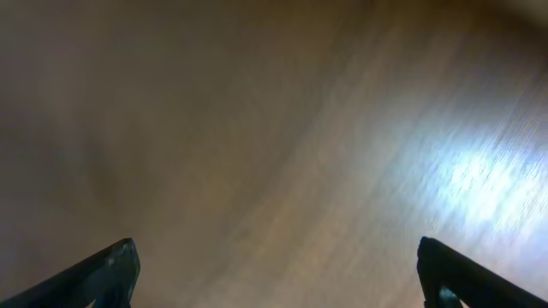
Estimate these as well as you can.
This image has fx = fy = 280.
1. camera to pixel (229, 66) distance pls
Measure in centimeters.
35 cm
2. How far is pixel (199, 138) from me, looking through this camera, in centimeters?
35 cm
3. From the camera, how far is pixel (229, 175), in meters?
0.35 m
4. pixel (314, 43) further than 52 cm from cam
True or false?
false
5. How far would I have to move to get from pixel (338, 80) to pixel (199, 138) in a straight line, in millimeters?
185 mm
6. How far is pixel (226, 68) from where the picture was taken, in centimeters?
35 cm
